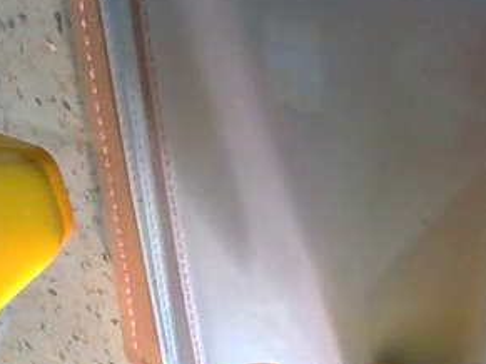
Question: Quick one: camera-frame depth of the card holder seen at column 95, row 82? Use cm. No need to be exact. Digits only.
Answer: 12

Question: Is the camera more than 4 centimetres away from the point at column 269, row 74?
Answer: Yes

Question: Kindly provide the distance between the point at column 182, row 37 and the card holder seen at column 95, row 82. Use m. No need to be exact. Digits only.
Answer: 0.03

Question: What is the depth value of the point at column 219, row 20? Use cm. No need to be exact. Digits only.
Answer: 9

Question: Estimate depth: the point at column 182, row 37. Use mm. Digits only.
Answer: 96

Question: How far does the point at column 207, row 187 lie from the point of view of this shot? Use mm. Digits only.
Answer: 107

